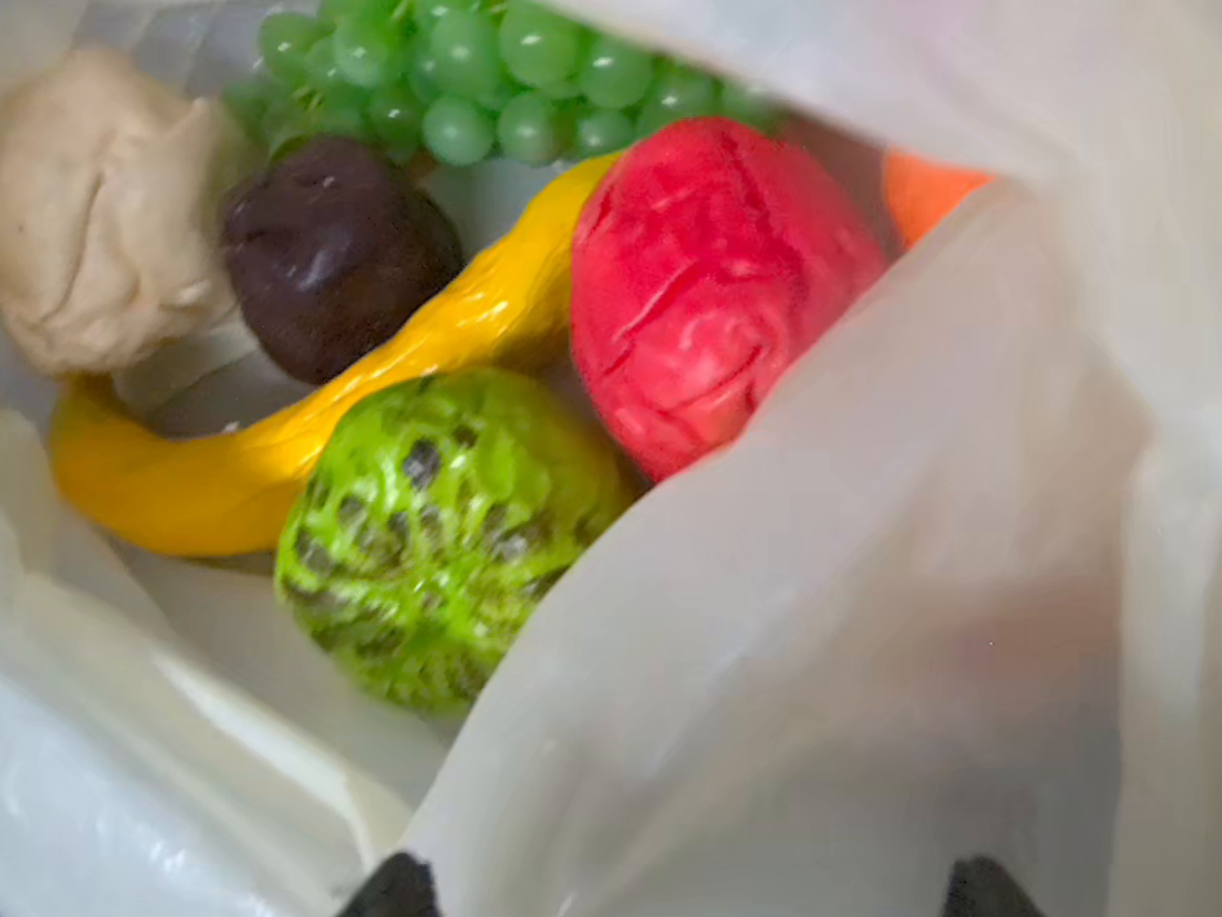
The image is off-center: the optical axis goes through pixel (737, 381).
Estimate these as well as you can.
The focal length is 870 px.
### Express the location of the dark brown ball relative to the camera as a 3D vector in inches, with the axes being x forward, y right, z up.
(8.0, -3.3, 1.3)

